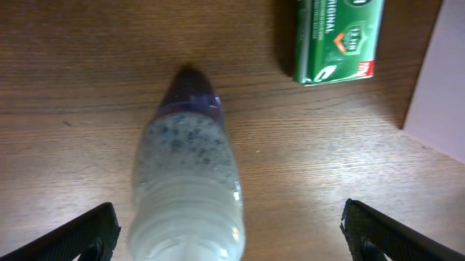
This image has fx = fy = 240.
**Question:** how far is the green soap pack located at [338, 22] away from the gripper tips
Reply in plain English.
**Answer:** I'd put it at 13.6 cm.

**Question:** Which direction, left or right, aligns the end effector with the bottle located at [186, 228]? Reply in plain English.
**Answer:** Confirmed: left.

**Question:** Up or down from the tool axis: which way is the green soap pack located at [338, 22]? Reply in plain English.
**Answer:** Move up.

